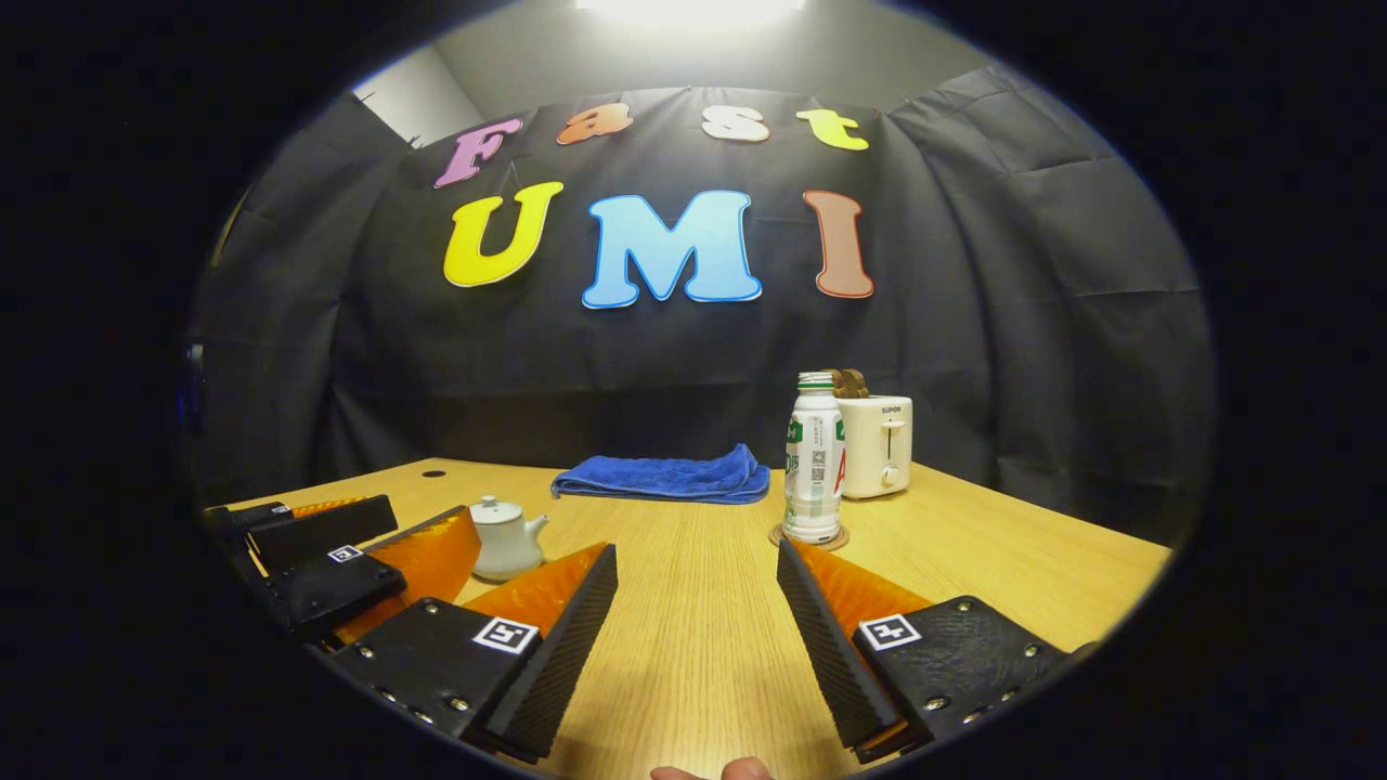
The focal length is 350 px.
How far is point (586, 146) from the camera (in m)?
0.663
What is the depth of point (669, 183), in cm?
66.7
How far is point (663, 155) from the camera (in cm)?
66.5
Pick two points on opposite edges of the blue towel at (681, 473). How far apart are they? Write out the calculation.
True size ≈ 37.1 cm
Edge pixels: (561, 473), (767, 473)
Apparent size = 767 - 561 = 206 px
